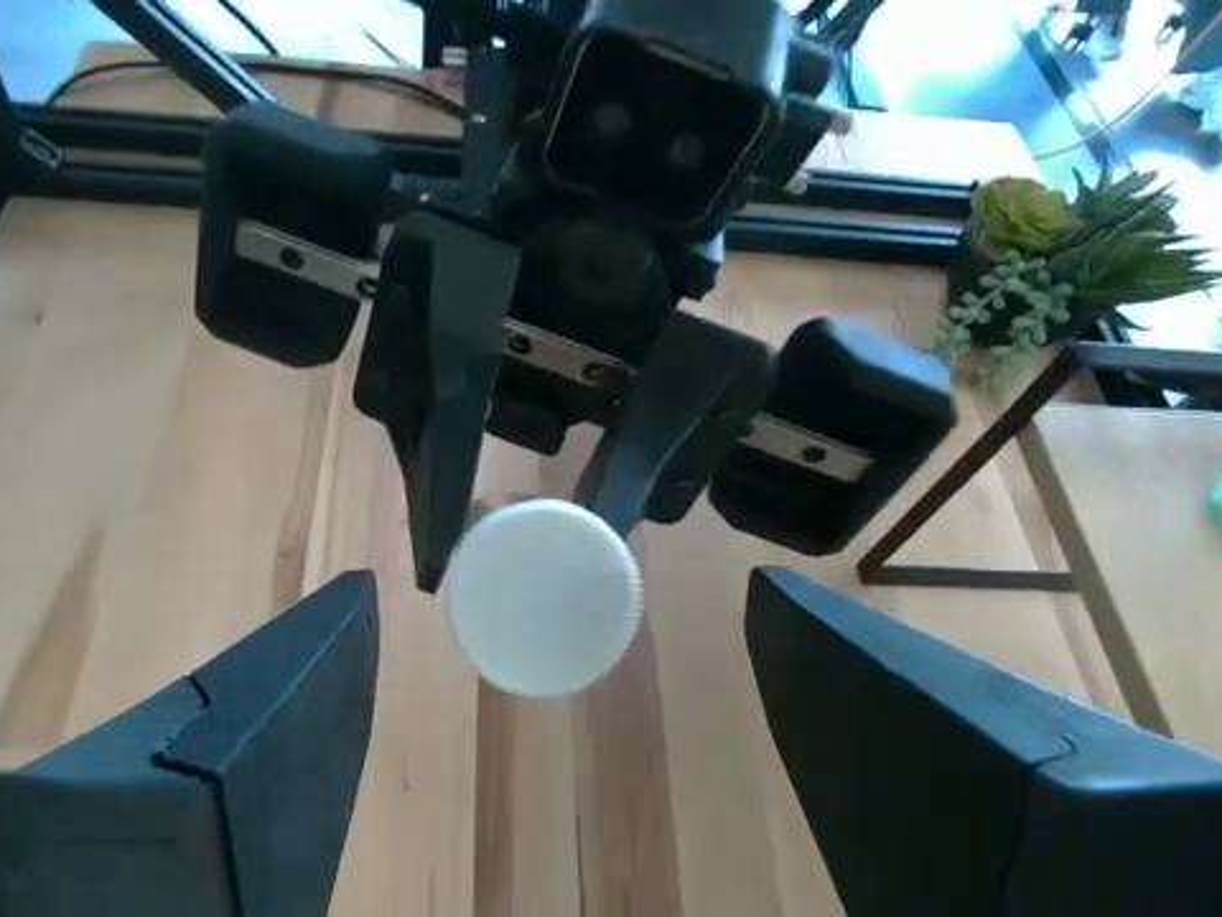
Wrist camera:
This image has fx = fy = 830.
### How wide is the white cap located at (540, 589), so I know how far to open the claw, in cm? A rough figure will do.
3 cm.

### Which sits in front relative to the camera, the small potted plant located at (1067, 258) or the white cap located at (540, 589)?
The white cap.

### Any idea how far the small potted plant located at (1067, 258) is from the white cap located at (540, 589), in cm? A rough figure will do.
51 cm.

